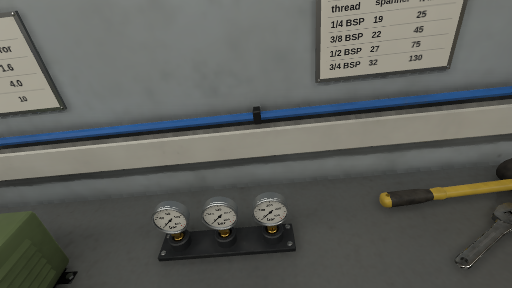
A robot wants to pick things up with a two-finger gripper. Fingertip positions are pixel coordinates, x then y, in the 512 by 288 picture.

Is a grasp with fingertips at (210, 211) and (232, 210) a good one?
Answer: No

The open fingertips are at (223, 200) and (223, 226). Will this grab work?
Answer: Yes

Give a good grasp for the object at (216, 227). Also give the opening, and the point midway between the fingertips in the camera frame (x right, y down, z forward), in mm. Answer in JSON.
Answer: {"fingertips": [[199, 214], [241, 212]], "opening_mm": 77, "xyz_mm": [-63, 124, 490]}

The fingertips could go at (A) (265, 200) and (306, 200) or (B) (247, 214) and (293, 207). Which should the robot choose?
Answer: B

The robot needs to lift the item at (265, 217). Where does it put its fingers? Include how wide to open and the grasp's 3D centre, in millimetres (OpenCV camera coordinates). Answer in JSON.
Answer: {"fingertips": [[249, 210], [292, 211]], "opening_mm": 75, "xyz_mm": [26, 118, 481]}

